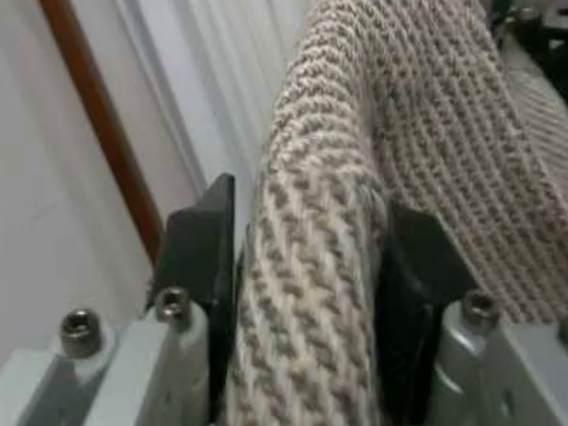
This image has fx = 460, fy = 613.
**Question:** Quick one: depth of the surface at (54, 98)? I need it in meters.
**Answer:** 0.813 m

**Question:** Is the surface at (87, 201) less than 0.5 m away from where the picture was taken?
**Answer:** no

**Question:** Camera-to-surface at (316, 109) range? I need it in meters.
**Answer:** 0.125 m

